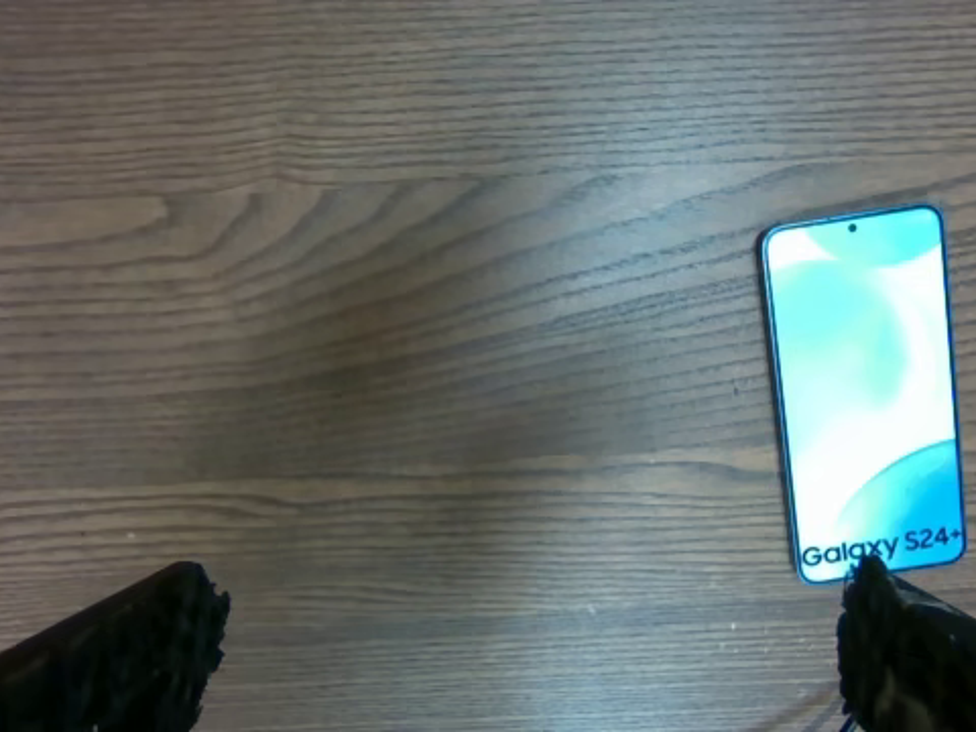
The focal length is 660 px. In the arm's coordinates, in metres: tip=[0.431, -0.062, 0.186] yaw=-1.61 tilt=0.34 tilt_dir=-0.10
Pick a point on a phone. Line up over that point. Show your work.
Phone: at (855, 267)
Spot straight below the gripper: (526, 395)
Error right in the picture ~ 0.135 m
Error up in the picture ~ 0.055 m
Picture right, in the arm's axes = (cos(yaw), sin(yaw)) = (cos(-1.61), sin(-1.61)) = (-0.039, -0.999)
Picture up, in the arm's axes = (-sin(yaw), cos(yaw)) = (0.999, -0.039)
Move = error right * picture right + error up * picture up = 0.135 * (-0.039, -0.999) + 0.055 * (0.999, -0.039) = (0.050, -0.137) m
Target = tip + move = (0.431, -0.062) + (0.050, -0.137) = (0.481, -0.199) m
Distance to move = sqrt(0.050**2 + (-0.137)**2) = 0.146 m
Lined up before the move (within 0.02 m)? 0.146 >= 0.02, so no
